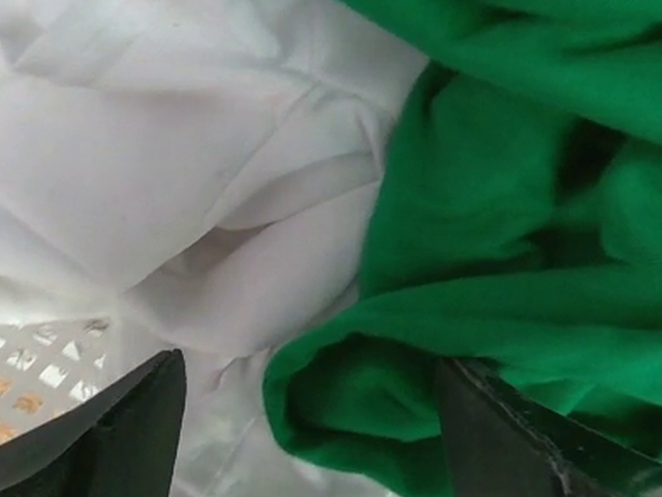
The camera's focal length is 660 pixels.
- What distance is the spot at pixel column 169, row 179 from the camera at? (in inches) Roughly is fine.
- 6 in
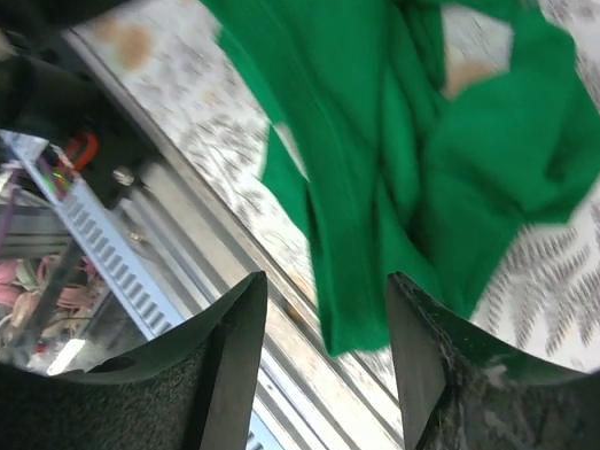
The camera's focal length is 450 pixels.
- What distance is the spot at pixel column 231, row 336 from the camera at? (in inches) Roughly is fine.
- 4 in
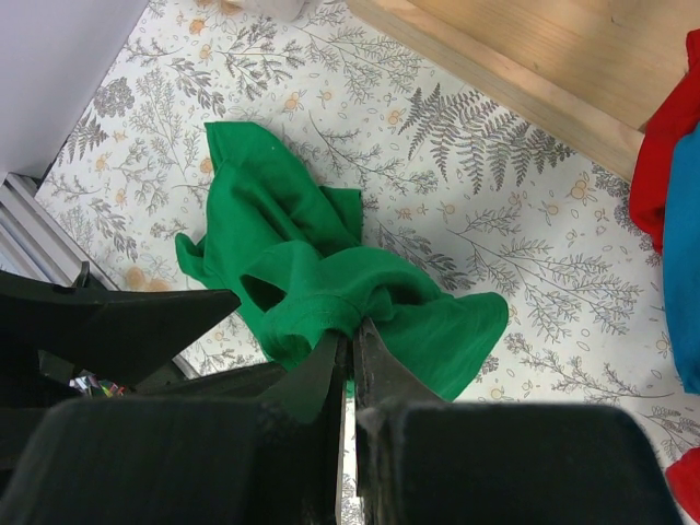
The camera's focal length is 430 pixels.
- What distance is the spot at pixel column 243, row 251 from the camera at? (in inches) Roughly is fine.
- 16 in
